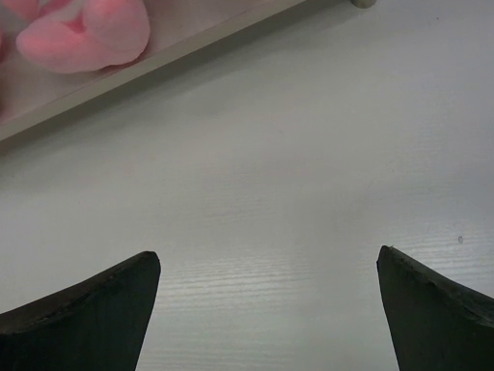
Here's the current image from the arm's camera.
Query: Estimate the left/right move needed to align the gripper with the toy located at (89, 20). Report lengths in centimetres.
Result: left 12.3 centimetres
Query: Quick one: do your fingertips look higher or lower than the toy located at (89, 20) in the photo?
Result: lower
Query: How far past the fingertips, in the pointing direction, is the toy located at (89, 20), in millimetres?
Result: ~182 millimetres
